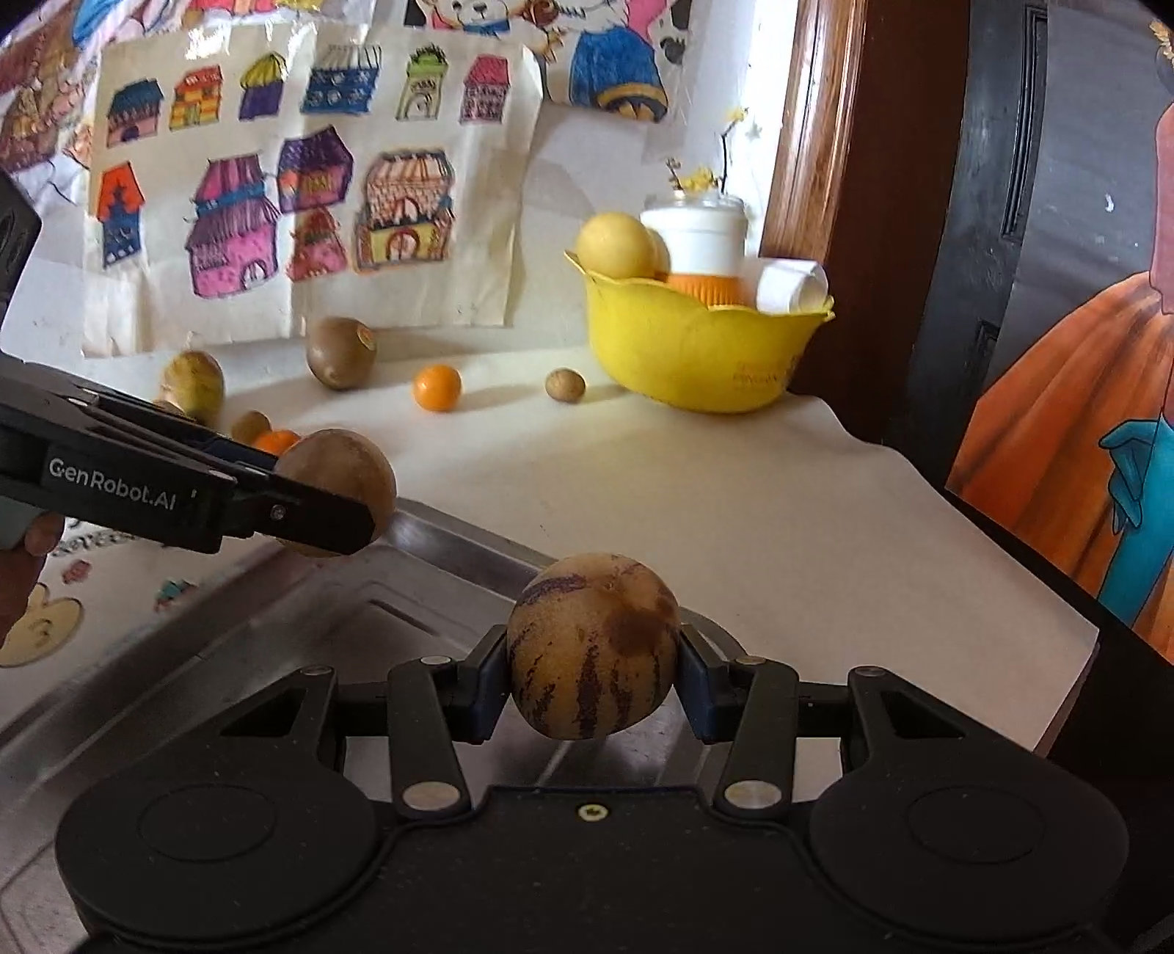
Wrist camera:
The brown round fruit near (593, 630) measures 3.8 centimetres across.
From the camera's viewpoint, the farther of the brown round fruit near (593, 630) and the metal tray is the metal tray.
